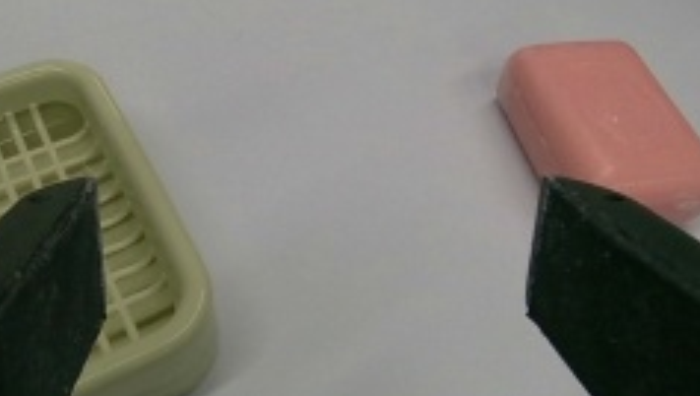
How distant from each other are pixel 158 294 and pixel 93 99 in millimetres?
73

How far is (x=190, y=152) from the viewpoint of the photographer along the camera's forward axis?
9.46 inches

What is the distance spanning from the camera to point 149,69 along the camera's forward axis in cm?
26.2

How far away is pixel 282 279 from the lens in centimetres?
21.6

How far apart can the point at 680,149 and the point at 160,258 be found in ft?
0.60

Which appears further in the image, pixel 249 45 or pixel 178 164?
pixel 249 45

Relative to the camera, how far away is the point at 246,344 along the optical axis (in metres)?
0.20

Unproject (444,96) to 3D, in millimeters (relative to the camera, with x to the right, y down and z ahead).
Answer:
(39, -43, 279)

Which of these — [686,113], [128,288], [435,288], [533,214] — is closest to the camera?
[128,288]

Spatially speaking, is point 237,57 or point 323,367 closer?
point 323,367

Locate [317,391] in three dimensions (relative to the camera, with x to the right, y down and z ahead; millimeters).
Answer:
(-10, 58, 196)

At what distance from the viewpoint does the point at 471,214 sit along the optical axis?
0.804 feet

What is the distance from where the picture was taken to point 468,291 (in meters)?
0.23

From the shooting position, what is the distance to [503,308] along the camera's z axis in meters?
0.22

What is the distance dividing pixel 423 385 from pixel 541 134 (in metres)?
0.10

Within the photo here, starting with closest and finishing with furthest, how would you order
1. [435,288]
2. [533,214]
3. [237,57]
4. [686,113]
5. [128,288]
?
[128,288] < [435,288] < [533,214] < [237,57] < [686,113]

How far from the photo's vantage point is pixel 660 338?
80 millimetres

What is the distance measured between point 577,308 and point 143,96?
0.20 metres

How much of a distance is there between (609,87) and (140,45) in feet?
0.62

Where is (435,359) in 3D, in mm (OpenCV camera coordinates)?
(26, 50, 209)

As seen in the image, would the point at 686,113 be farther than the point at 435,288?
Yes

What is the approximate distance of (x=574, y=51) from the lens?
265 mm

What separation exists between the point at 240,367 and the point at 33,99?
0.389ft
